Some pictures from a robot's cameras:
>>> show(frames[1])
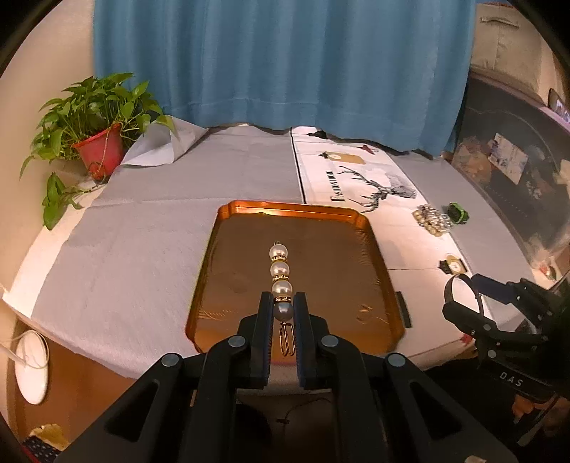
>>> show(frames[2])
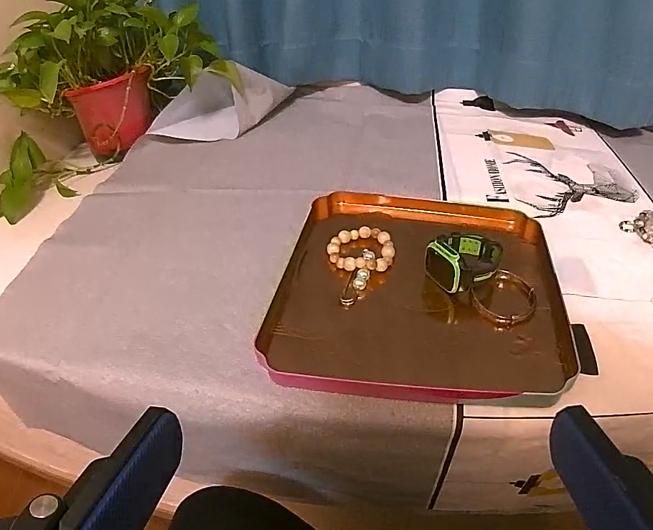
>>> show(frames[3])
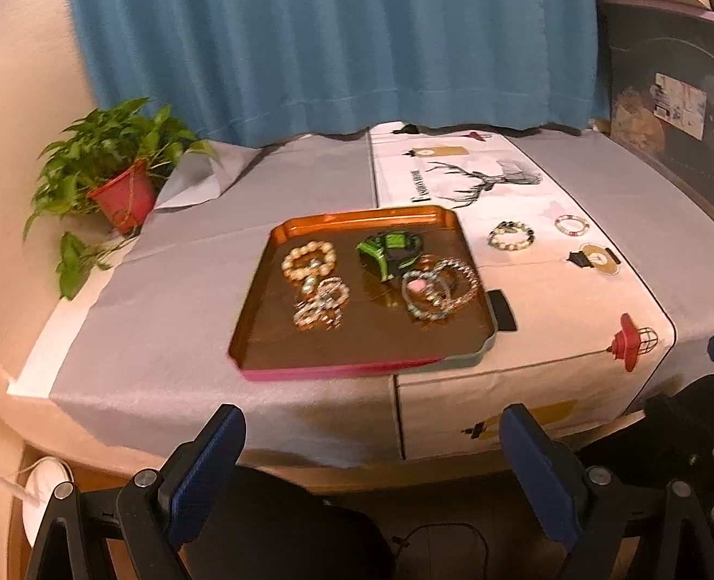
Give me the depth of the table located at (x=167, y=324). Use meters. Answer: 0.379
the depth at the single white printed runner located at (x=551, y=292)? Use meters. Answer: 0.314
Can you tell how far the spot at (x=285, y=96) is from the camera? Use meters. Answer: 0.707
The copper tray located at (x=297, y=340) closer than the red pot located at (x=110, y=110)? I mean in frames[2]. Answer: yep
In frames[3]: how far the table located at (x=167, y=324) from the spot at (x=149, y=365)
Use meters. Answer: 0.064
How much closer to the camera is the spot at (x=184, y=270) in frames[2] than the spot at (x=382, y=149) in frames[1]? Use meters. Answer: 0.224
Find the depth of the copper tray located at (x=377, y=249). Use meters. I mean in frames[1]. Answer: 0.315
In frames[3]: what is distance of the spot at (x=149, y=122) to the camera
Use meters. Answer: 0.505
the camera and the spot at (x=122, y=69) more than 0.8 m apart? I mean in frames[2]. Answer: nope
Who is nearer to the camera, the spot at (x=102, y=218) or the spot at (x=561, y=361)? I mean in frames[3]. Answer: spot at (x=561, y=361)
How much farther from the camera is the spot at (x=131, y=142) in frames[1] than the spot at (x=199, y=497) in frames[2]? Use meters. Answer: 0.178
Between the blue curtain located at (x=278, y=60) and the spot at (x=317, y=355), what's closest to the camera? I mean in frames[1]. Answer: spot at (x=317, y=355)
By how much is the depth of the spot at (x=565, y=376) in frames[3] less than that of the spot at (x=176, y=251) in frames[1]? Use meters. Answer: 0.045
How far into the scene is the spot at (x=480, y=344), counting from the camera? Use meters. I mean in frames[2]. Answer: 0.341
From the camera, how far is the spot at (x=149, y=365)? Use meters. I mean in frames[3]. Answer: 0.333
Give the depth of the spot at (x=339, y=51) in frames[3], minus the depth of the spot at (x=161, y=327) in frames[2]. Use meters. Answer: 0.216
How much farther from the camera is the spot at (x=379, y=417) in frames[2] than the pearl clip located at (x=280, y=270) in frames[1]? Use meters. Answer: 0.169
